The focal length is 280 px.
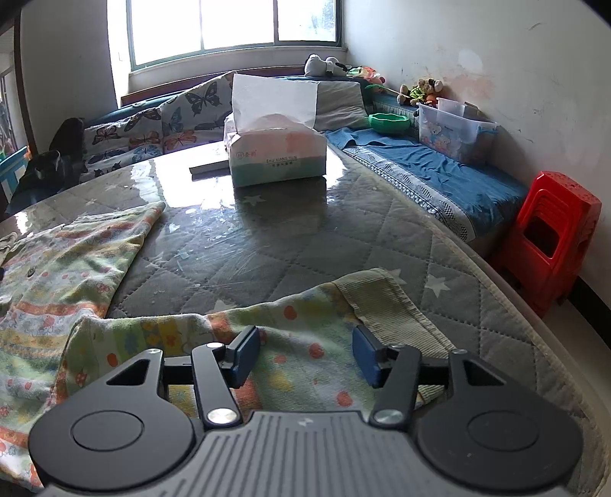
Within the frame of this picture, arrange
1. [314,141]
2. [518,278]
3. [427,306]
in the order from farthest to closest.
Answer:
[518,278] → [314,141] → [427,306]

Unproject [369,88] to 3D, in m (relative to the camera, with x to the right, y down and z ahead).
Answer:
(0.474, -1.366, 1.838)

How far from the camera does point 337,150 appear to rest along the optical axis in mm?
460

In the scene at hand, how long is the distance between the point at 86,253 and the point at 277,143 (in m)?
0.26

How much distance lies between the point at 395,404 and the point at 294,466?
0.03 m

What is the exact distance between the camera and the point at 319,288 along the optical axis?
201mm

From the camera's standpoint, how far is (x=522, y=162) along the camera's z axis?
1.09 m

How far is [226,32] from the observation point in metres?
1.89

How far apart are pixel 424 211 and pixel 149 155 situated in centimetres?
168.0

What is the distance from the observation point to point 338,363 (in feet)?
0.53

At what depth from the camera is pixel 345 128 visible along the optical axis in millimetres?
1681

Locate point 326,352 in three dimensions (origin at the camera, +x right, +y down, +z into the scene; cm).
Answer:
(1.1, 5.2, 16.7)

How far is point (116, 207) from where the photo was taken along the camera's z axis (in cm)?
33.2

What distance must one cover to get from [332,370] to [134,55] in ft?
9.86

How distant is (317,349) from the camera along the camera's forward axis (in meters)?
0.17

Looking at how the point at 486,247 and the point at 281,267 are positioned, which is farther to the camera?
the point at 486,247

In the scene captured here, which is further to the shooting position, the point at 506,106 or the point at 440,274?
the point at 506,106
